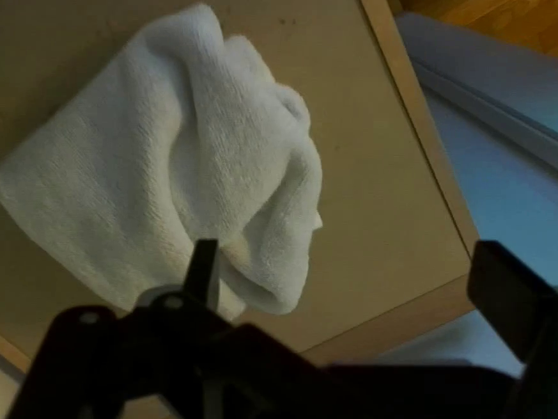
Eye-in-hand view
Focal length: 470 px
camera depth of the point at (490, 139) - 74.3 centimetres
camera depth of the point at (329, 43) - 33.1 centimetres
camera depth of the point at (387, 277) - 43.4 centimetres
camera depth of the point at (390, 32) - 33.4 centimetres
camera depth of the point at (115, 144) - 26.7 centimetres
